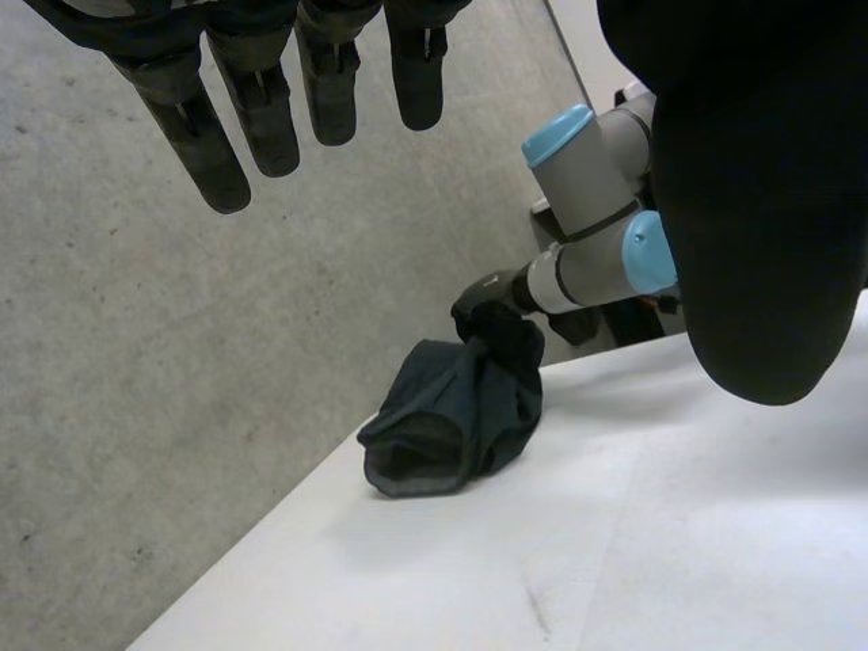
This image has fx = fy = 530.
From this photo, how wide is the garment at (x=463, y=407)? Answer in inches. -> 6.7 inches
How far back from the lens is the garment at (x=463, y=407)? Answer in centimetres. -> 56.3 centimetres
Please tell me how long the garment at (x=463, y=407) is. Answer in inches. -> 9.4 inches
